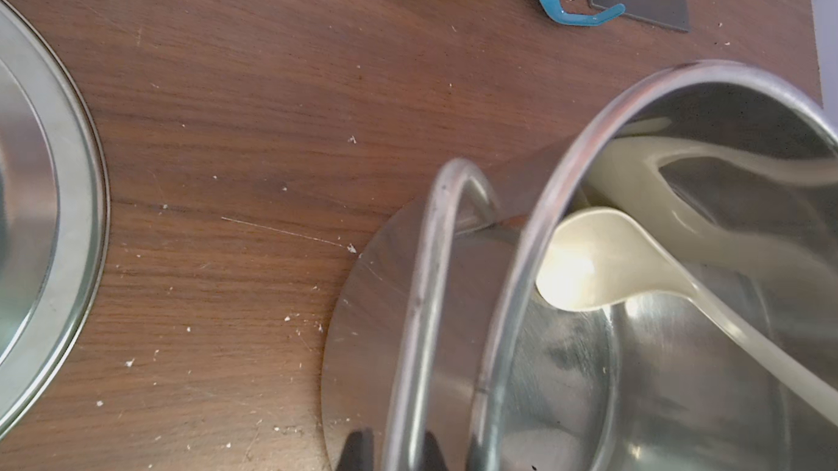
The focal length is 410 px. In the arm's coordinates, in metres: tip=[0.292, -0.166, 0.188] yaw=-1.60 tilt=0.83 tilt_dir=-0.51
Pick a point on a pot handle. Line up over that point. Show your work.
Pot handle: pixel (413, 317)
Where the gripper would land: (260, 355)
Error right in the image ≈ -0.002 m
Error up in the image ≈ 0.024 m
Image right, in the arm's axes = (cos(yaw), sin(yaw)) = (cos(-1.60), sin(-1.60)) = (-0.029, -1.000)
Image up, in the arm's axes = (-sin(yaw), cos(yaw)) = (1.000, -0.029)
Move = error right × image right + error up × image up = -0.002 × (-0.029, -1.000) + 0.024 × (1.000, -0.029) = (0.024, 0.001) m
New position = tip + move = (0.292, -0.166) + (0.024, 0.001) = (0.316, -0.165) m
Length of the move = √(0.024² + 0.001²) = 0.024 m
Lined up already (within 0.02 m)? 0.024 ≥ 0.02, so no
